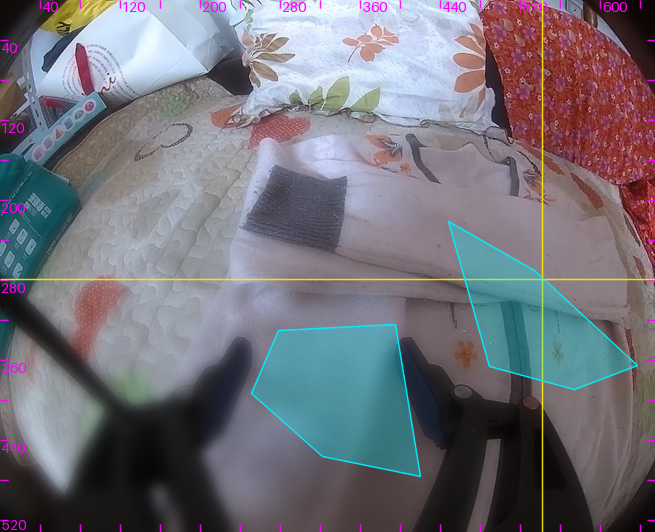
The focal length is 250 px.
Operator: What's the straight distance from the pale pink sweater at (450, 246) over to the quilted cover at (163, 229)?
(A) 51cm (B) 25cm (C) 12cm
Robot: B
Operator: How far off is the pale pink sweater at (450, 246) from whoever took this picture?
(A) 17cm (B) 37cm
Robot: A
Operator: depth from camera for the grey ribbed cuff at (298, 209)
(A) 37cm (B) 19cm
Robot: B
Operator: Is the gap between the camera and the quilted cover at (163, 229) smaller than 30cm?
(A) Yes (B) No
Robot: A
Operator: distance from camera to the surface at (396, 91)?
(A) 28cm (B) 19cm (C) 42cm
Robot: A
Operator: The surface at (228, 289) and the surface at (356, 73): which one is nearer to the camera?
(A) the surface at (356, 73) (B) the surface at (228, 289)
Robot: B
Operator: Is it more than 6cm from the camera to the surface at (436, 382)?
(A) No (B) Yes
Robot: B
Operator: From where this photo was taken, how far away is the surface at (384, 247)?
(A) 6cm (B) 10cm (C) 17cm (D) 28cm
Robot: C
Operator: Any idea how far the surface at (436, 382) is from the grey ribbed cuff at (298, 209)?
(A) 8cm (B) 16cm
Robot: B
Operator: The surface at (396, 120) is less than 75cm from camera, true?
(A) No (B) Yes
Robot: B
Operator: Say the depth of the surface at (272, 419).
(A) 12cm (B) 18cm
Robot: A
